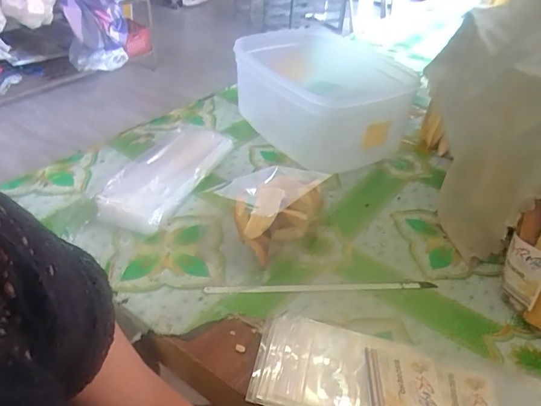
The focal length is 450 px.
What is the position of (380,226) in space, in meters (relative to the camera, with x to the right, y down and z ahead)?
(0.168, 0.036, 0.679)

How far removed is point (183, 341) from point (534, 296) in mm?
407

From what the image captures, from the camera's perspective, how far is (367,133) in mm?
739

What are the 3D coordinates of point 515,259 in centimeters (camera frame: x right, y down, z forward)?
(30.0, 6.9, 54.6)

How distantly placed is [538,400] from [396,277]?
203 millimetres

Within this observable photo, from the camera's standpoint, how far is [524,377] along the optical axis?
0.48 m

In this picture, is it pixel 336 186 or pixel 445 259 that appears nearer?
pixel 445 259

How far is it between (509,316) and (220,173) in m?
0.48

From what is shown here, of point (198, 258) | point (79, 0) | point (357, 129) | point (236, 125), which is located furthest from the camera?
point (79, 0)

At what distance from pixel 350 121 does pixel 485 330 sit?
363mm

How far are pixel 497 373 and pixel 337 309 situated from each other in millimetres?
181

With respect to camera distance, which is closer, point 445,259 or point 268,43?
point 445,259

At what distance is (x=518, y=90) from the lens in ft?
1.91

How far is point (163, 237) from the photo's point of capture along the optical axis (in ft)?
2.02

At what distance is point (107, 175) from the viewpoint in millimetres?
740

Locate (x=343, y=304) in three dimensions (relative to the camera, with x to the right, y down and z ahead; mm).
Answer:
(89, 123, 544)

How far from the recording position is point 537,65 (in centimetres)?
59.7

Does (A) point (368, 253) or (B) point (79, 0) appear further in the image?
(B) point (79, 0)

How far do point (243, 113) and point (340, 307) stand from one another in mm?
478

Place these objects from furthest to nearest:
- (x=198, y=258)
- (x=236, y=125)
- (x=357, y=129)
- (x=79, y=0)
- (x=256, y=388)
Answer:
(x=79, y=0), (x=236, y=125), (x=357, y=129), (x=198, y=258), (x=256, y=388)

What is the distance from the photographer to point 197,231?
0.63 metres

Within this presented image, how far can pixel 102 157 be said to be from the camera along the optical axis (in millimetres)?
760

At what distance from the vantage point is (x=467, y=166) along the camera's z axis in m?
0.66
